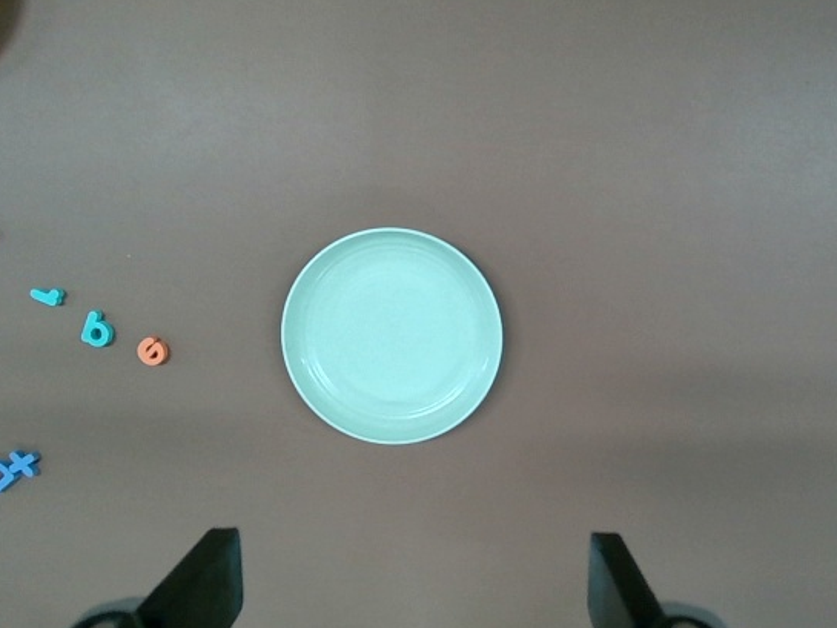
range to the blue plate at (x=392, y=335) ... 552 millimetres
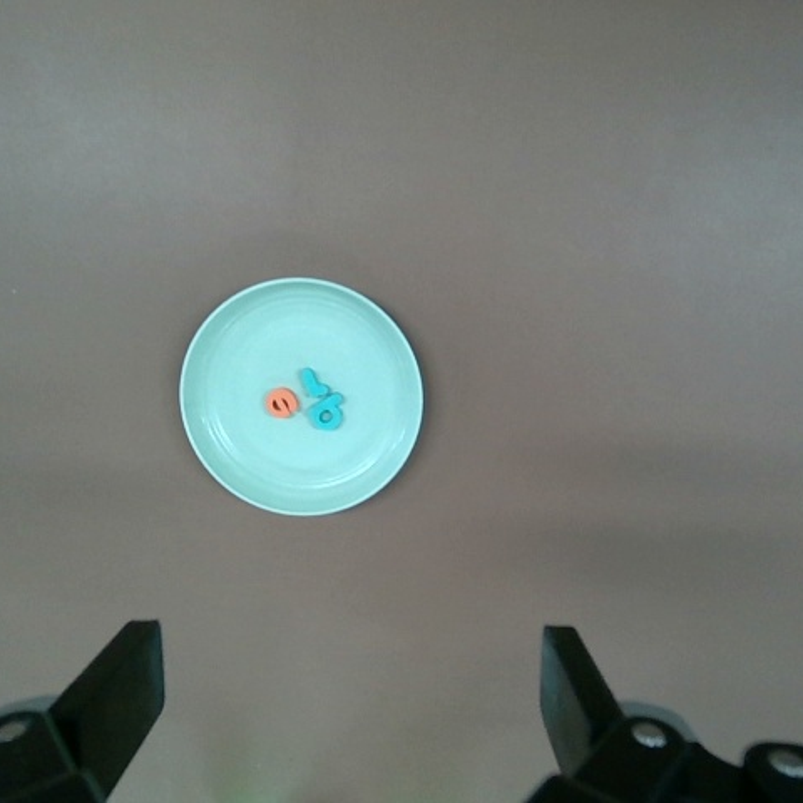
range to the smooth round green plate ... 535 millimetres
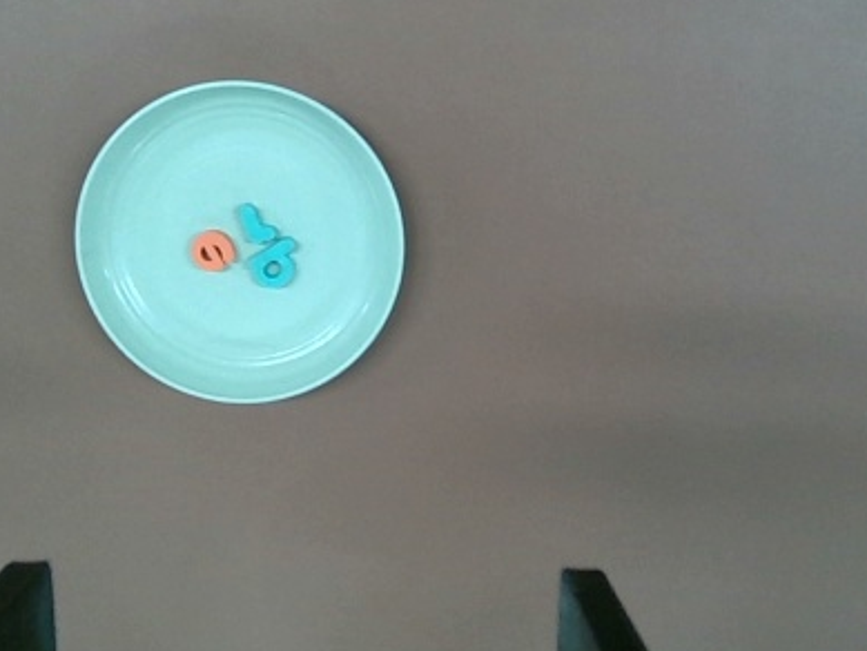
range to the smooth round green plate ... 525 millimetres
